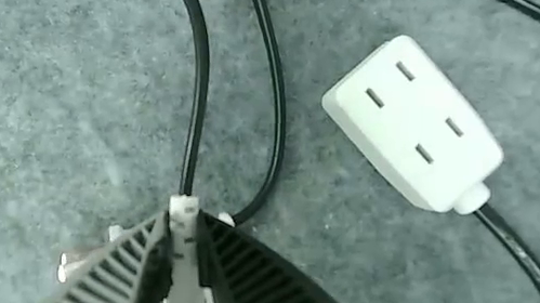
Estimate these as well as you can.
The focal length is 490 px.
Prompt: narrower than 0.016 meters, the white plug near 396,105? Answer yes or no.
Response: No

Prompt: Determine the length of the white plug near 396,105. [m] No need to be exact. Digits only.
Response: 0.06

